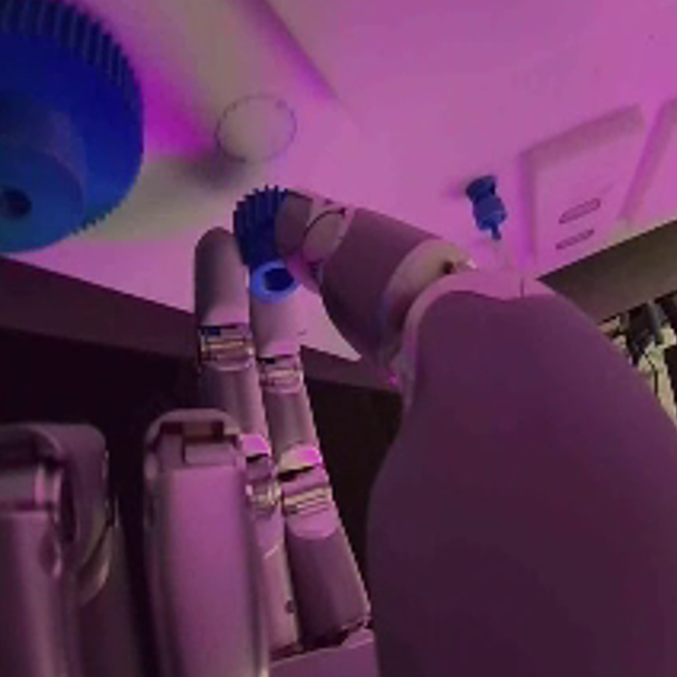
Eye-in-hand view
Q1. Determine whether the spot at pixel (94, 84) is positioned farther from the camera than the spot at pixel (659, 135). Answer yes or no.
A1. No.

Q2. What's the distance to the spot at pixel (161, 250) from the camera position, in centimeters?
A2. Approx. 15.5 cm.

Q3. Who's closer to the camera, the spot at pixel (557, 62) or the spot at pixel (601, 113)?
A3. The spot at pixel (557, 62).

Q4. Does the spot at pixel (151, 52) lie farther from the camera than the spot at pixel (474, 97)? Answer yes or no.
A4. No.

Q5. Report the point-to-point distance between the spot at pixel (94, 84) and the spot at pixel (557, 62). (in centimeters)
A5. Approx. 12.5 cm.

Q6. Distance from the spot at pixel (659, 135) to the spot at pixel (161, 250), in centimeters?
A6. Approx. 21.3 cm.

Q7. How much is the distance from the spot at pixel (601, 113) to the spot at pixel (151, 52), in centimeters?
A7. Approx. 15.5 cm.

